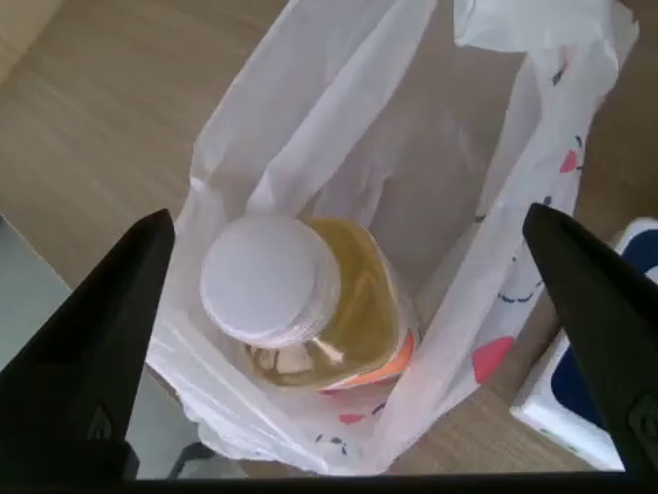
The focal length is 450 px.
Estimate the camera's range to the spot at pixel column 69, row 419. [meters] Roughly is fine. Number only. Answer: 0.07
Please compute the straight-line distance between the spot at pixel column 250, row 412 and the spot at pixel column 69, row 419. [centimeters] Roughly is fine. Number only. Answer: 15
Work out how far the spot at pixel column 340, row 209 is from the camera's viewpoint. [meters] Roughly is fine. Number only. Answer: 0.30
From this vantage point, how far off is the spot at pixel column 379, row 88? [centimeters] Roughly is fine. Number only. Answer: 28
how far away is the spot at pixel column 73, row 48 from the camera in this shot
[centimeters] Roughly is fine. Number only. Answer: 47
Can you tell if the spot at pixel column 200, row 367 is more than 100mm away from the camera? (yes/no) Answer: Yes
